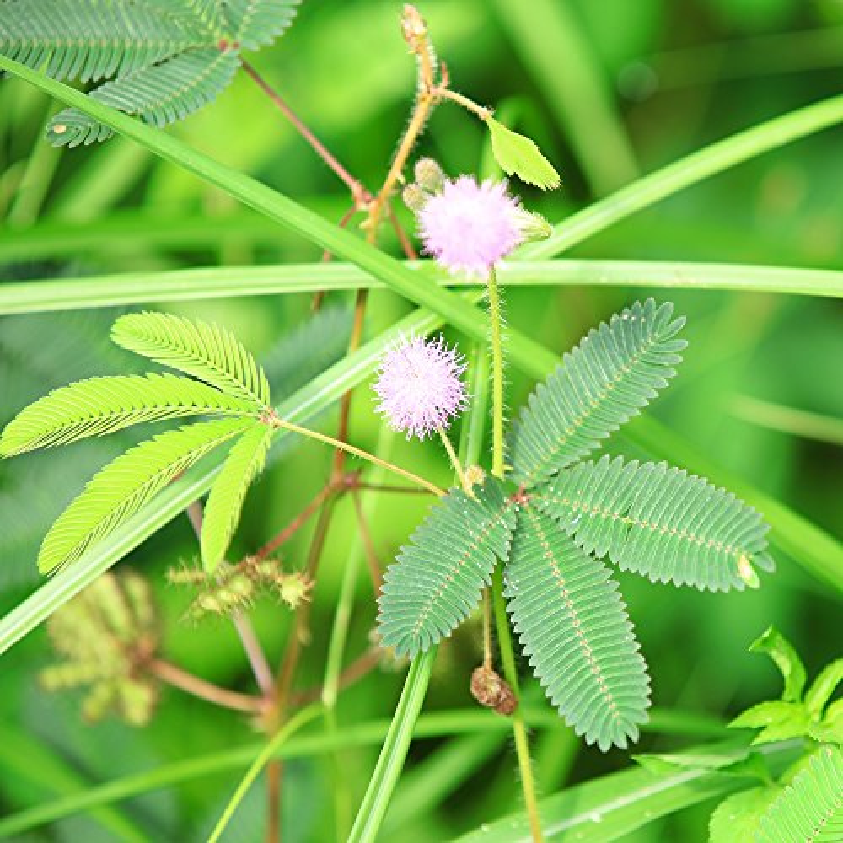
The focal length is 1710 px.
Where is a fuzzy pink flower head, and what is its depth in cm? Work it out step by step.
Position in the image: (420, 386)
Opposite edges: (408, 437), (432, 339)
Span in the image = √((432 − 408)² + (437 − 339)²) = 101 px
True span ≈ 1.8 cm
Depth = focal length × true span ÷ span in the image = 1710 × 1.8 ÷ 101 = 30.5 cm
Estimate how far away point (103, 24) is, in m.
0.36
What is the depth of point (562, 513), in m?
0.32
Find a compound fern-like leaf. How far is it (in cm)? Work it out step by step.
Position in the image: (575, 633)
Opposite edges: (521, 510), (624, 746)
Span in the image = √((624 − 521)² + (746 − 510)²) = 257 px
True span ≈ 4.6 cm
Depth = focal length × true span ÷ span in the image = 1710 × 4.6 ÷ 257 = 30.6 cm
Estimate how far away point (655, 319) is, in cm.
31.6
